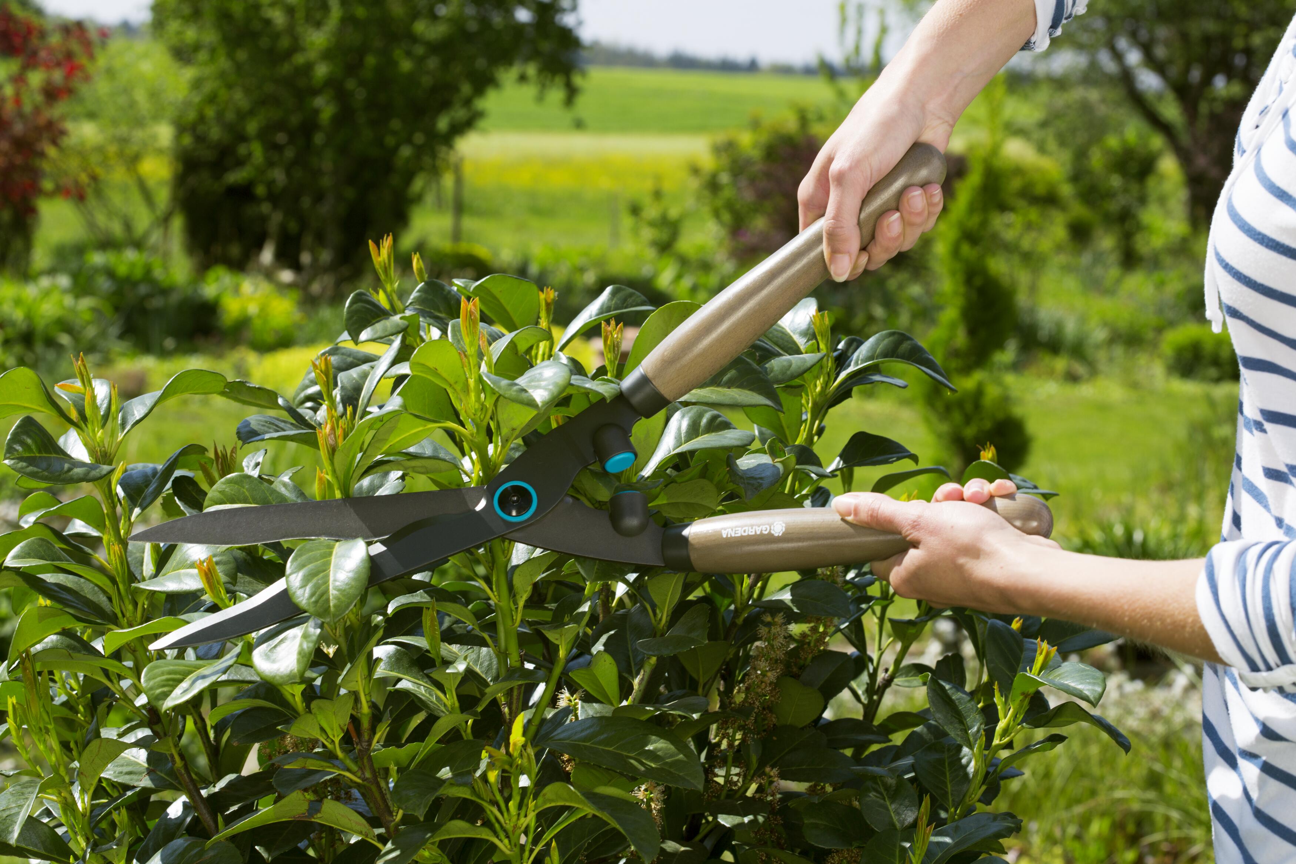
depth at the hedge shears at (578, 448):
0.943 meters
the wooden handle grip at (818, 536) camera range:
0.923 meters
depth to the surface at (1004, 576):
0.867 meters
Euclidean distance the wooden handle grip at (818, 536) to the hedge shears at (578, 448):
0.162 meters
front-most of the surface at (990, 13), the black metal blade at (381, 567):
the black metal blade at (381, 567)
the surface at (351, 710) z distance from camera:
0.894 meters
